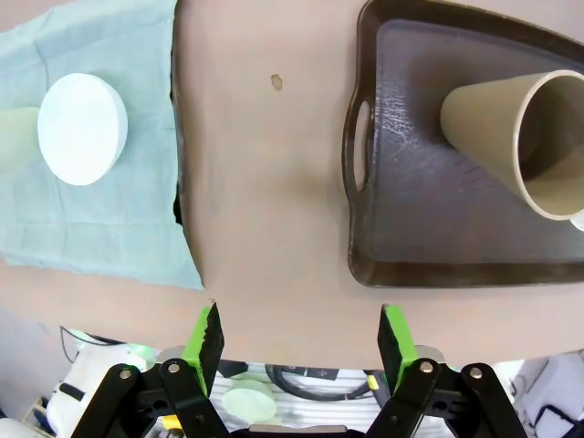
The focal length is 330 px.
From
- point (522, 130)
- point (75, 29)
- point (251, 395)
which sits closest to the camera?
point (522, 130)

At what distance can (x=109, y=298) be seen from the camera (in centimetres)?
41.9

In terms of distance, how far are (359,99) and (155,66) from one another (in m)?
0.196

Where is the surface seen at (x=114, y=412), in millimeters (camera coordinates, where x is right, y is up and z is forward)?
(-50, -53, 74)

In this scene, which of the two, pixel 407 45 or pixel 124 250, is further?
pixel 124 250

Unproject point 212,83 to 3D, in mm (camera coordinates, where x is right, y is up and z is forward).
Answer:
(-79, 139, 298)

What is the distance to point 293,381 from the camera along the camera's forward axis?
0.643 meters

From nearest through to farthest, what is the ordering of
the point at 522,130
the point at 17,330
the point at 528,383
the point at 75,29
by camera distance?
the point at 522,130 → the point at 75,29 → the point at 528,383 → the point at 17,330

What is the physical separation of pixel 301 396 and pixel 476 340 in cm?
40.4

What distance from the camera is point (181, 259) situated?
0.347 m

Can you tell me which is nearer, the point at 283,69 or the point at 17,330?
the point at 283,69

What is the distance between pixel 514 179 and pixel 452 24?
0.191 m

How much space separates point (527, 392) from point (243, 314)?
2.370 m

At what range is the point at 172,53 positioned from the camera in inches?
10.33

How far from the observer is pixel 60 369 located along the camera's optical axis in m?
1.950

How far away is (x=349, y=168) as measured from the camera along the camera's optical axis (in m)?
0.287

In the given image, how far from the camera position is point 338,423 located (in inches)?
27.38

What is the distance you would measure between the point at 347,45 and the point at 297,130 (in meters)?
0.095

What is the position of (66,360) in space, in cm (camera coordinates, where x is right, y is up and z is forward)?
(-166.4, -99.1, 188.6)

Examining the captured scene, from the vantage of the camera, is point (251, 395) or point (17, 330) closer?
point (251, 395)

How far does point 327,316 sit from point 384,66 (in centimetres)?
28.6

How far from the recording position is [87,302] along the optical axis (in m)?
0.430

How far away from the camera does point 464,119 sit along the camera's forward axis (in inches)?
8.60
